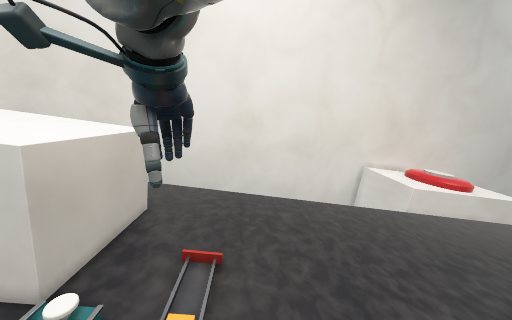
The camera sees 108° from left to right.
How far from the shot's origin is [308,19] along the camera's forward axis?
1.364 m

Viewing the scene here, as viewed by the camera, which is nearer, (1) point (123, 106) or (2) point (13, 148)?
(2) point (13, 148)

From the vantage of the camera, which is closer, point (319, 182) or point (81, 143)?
point (81, 143)

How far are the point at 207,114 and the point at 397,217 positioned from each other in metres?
1.414

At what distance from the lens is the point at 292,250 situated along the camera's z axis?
63.6 cm

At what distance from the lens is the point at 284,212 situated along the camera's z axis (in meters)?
0.895

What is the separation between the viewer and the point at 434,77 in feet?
4.883

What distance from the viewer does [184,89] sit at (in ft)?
0.761

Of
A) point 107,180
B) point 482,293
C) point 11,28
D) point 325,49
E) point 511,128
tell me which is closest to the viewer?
point 11,28

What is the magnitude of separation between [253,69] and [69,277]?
1.438m

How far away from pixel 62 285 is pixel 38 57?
1.791m

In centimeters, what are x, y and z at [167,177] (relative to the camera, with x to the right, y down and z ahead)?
(-74.7, 14.8, 158.8)

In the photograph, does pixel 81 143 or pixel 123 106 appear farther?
pixel 123 106

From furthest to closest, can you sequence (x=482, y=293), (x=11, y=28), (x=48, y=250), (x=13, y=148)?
(x=482, y=293) → (x=48, y=250) → (x=13, y=148) → (x=11, y=28)

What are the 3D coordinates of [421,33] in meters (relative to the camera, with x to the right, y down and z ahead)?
(1.243, -0.950, 1.413)

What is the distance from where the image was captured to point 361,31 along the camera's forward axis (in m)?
1.395

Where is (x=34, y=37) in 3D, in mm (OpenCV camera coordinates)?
(-171, -94, 145)

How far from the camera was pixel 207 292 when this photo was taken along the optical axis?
0.418 meters

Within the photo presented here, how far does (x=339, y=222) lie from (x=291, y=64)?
1.162 meters

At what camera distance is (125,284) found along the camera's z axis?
43.6cm

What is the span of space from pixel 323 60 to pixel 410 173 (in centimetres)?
107.5

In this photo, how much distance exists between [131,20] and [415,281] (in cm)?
87.0

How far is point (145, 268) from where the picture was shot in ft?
1.593
